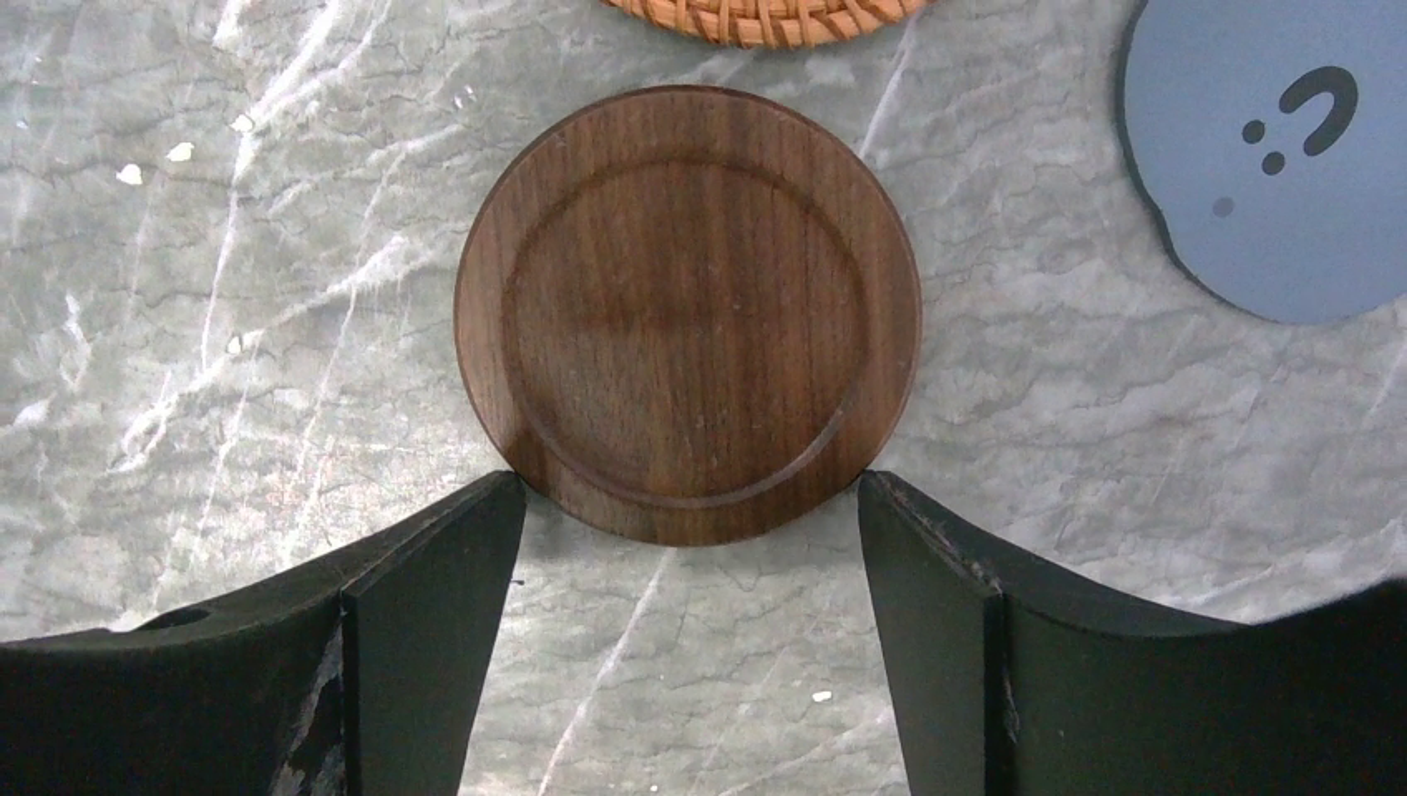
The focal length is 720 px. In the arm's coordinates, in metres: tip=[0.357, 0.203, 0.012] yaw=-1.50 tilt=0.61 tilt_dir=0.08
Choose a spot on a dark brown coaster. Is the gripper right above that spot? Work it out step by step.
Dark brown coaster: pixel (691, 305)
Spot straight below the gripper: (688, 485)
Error right in the image ≈ 0.001 m
Error up in the image ≈ 0.038 m
Image right, in the arm's axes = (cos(yaw), sin(yaw)) = (cos(-1.50), sin(-1.50)) = (0.071, -0.997)
Image up, in the arm's axes = (-sin(yaw), cos(yaw)) = (0.997, 0.071)
Move = error right · image right + error up · image up = 0.001 · (0.071, -0.997) + 0.038 · (0.997, 0.071) = (0.038, 0.002) m
Goal = tip + move = (0.357, 0.203) + (0.038, 0.002) = (0.395, 0.205) m
Length of the move = √(0.038² + 0.002²) = 0.038 m
Lined up (within 0.02 m)? 0.038 ≥ 0.02, so no
